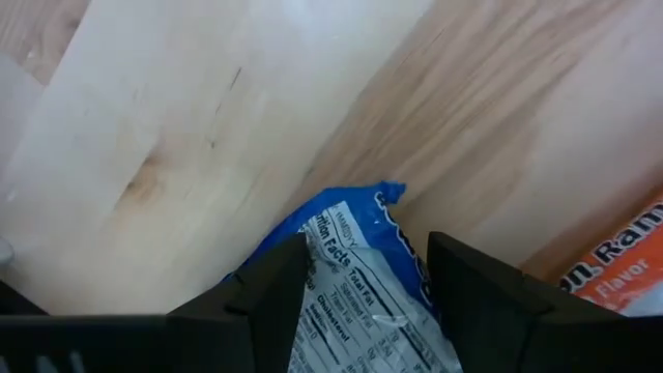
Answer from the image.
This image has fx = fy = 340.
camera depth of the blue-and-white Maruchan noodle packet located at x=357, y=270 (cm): 9
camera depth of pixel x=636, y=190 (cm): 11
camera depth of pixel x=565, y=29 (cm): 11
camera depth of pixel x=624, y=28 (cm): 11
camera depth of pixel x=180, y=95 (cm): 12
